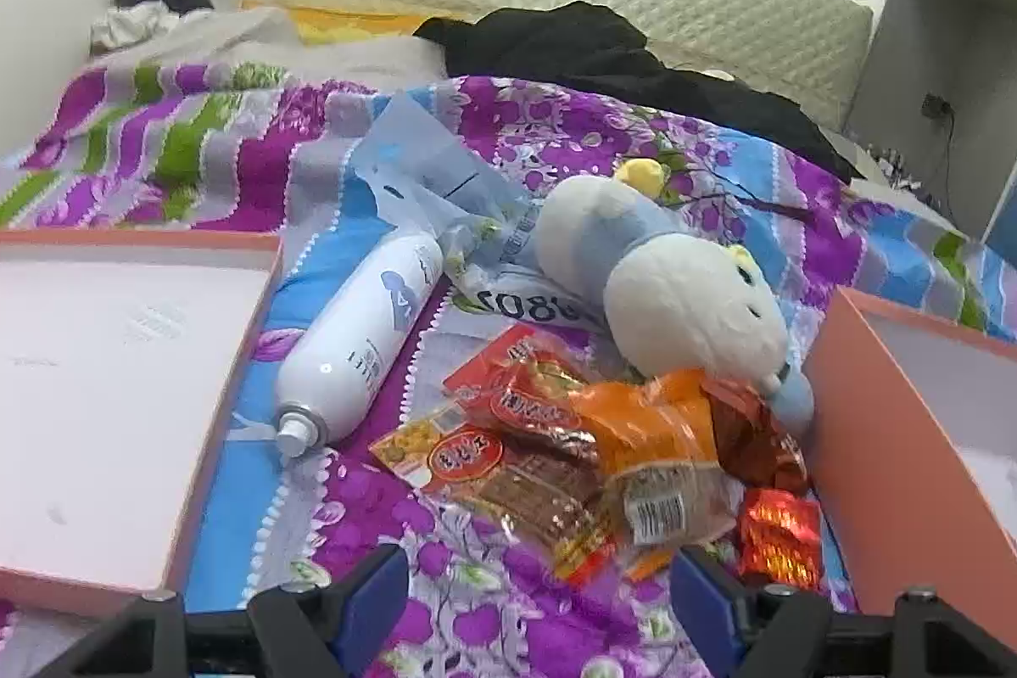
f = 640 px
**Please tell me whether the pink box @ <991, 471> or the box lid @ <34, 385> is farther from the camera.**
pink box

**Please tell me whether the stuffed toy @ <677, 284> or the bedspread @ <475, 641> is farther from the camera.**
stuffed toy

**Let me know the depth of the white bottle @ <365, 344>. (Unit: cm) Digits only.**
37.1

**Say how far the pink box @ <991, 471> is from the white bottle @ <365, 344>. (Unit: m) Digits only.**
0.576

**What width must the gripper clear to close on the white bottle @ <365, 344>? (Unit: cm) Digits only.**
5.6

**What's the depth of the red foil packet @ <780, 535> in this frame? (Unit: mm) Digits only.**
370

